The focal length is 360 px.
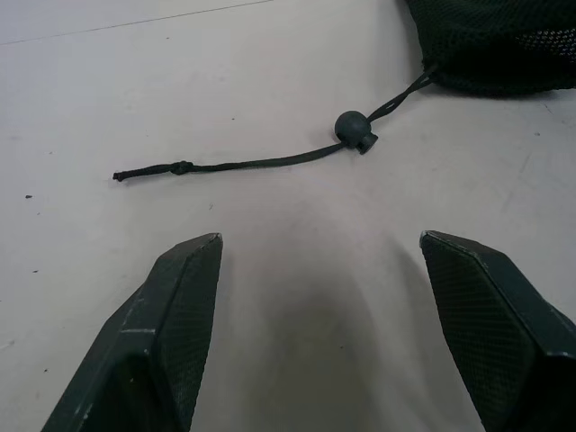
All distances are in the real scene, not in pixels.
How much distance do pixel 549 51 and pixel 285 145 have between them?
127mm

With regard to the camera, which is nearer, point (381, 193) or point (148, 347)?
point (148, 347)

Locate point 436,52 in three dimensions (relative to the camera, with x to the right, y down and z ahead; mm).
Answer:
(69, -78, 165)

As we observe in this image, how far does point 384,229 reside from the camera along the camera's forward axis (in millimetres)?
123

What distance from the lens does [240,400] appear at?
3.56 inches

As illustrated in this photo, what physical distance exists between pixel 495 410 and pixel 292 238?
2.87 inches

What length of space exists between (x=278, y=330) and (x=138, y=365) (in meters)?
0.05

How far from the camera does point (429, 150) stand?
0.15m

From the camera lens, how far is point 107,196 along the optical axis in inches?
5.04

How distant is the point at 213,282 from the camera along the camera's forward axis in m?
0.09

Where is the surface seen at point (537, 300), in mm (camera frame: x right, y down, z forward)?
(45, 15, 63)

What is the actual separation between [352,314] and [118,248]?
78 millimetres

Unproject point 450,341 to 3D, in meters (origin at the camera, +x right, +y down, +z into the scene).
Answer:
(0.039, 0.029, 0.084)

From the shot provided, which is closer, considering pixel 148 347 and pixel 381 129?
pixel 148 347

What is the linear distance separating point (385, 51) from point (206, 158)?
0.391 feet

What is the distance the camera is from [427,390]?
0.09 meters

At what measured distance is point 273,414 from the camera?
0.292ft

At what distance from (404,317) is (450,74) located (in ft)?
0.40

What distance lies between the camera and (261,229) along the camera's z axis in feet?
0.40

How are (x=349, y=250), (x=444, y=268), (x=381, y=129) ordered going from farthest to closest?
(x=381, y=129) → (x=349, y=250) → (x=444, y=268)

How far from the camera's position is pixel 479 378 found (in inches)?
2.78

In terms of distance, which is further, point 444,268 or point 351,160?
point 351,160

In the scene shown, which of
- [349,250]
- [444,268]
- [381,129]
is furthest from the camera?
[381,129]
